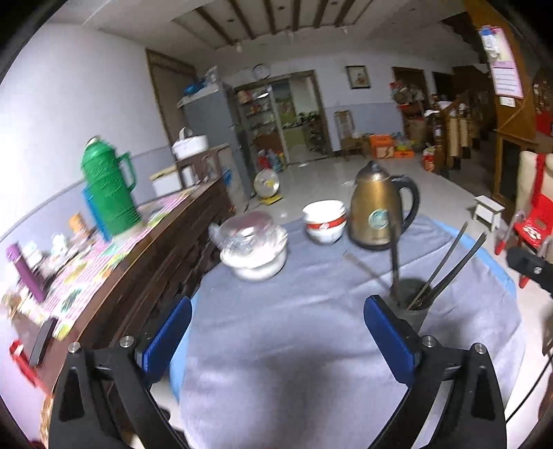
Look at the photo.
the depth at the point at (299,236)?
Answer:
From where the picture was taken, the point at (299,236) is about 2.3 feet away.
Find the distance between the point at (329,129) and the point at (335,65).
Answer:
Measured point to point, the point at (329,129) and the point at (335,65) are 5.1 feet apart.
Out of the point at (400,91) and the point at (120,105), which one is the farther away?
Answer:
When the point at (400,91) and the point at (120,105) are compared by camera distance, the farther is the point at (400,91).
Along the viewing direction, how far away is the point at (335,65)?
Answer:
The distance between the lens and the point at (335,65) is 10.7 feet.
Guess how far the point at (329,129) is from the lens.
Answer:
The distance from the camera to the point at (329,129) is 13.4 feet.
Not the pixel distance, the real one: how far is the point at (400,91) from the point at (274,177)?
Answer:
The straight-line distance between the point at (400,91) and the point at (274,177) is 12.5 feet.
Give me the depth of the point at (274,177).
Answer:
The distance from the camera to the point at (274,177) comes out to 8.6 feet.
